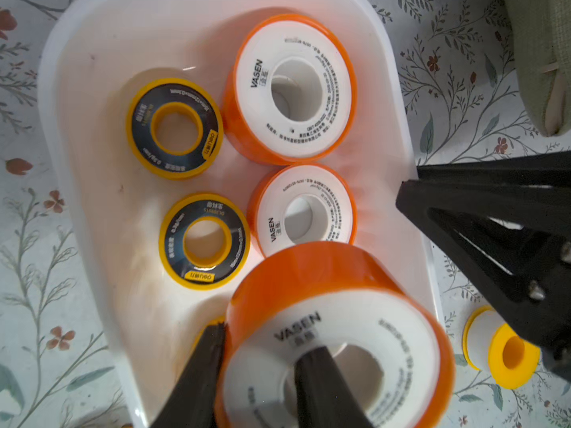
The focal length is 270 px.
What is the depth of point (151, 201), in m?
0.164
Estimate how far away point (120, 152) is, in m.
0.155
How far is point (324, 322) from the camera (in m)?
0.068
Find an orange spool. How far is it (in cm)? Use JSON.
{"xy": [319, 296], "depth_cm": 6.7}
